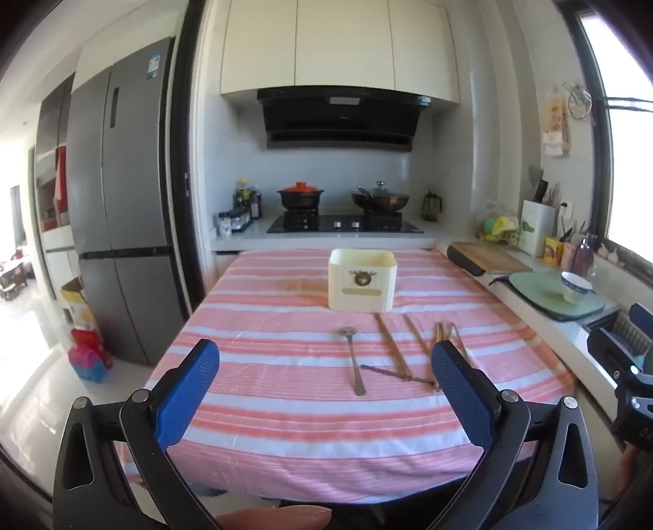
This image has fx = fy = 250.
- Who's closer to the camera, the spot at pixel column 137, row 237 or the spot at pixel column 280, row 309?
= spot at pixel column 280, row 309
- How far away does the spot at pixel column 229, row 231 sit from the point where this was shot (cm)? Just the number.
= 108.7
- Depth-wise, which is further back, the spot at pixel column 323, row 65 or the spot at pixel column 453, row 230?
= spot at pixel column 453, row 230
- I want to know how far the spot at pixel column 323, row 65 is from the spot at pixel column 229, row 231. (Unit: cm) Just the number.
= 93.7
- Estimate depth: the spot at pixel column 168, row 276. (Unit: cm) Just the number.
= 102.5
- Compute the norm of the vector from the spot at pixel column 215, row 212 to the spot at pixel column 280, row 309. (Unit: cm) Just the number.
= 72.9
